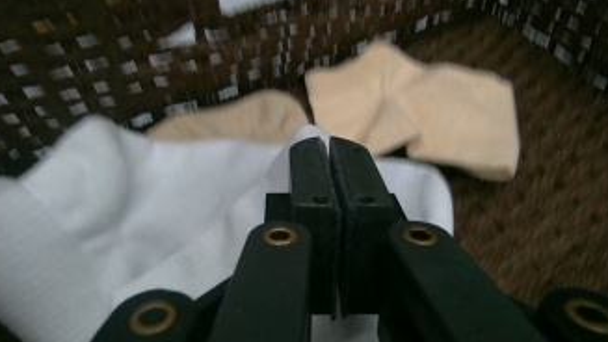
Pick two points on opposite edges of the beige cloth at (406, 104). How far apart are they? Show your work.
True span ~ 12.2 cm
Edges: (306, 75), (517, 137)
Span in pixels = sqrt((517 - 306)**2 + (137 - 75)**2) = 220 px
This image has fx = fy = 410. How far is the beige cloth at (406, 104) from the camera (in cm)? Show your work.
Distance = focal length * true span / span in pixels = 410 * 12.2 / 220 = 22.7 cm
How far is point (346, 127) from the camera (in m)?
0.230
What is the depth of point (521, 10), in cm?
29.1
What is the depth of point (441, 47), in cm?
28.1
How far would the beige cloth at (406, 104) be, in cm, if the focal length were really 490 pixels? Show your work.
Distance = focal length * true span / span in pixels = 490 * 12.2 / 220 = 27.2 cm
